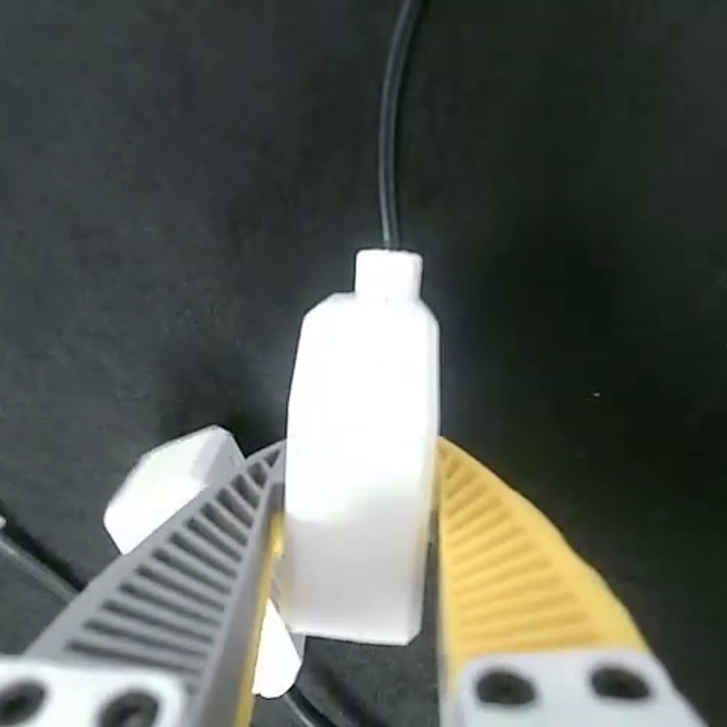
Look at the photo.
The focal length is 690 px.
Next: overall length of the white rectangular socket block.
60 millimetres
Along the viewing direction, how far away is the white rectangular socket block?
99 millimetres
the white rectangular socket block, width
22 millimetres
